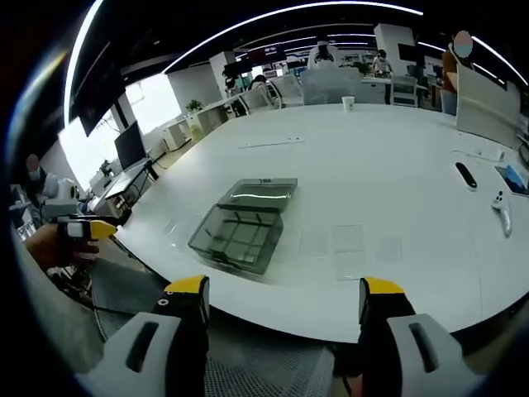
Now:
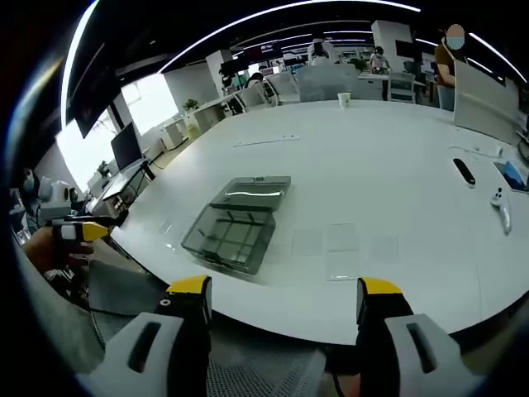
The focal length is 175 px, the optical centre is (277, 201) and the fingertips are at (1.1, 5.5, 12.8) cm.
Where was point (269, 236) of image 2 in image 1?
[277, 236]
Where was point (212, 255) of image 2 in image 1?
[219, 255]
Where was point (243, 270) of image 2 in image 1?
[251, 270]
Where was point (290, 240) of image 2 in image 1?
[298, 241]
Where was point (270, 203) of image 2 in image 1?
[278, 203]
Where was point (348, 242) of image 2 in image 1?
[355, 243]
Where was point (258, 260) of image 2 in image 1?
[266, 261]
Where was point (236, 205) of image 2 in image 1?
[244, 206]
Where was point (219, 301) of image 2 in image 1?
[226, 300]
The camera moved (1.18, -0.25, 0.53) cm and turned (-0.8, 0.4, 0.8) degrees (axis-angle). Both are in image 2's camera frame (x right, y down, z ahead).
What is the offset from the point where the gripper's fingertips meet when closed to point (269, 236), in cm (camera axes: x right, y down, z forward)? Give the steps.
Same point in image 1: (277, 236)
Lens distortion: small
Corrected for the turn = (277, 236) rotated by (0.8, -0.4, -0.8) degrees = (276, 233)
Shift in x = 276 - 269 = 7 px, too small to triangulate
Estimated depth: about 30.8 cm
Right of the camera = (x - centre x) * depth / focal length = (269 - 277) * 30.8 / 175 = -1.4 cm
Down from the camera = (y - centre y) * depth / focal length = (236 - 201) * 30.8 / 175 = 6.2 cm
From the fingertips = (right, down, depth) - fingertips = (-1.4, 6.2, 30.8) - (1.1, 5.5, 12.8) = (-2.5, 0.7, 18.0) cm
Between the fingers? no
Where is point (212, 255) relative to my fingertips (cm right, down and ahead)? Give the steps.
Same point in image 1: (219, 255)
Lens distortion: small
Corrected for the turn = (219, 255) rotated by (0.8, -0.4, -0.8) degrees = (219, 253)
Shift in x = 219 - 212 = 7 px, too small to triangulate
Estimated depth: about 26.9 cm
Right of the camera: about -11.1 cm
Down from the camera: about 9.2 cm
From the fingertips = (right, down, depth) - fingertips = (-11.1, 9.2, 26.9) - (1.1, 5.5, 12.8) = (-12.2, 3.7, 14.1) cm
Between the fingers? no
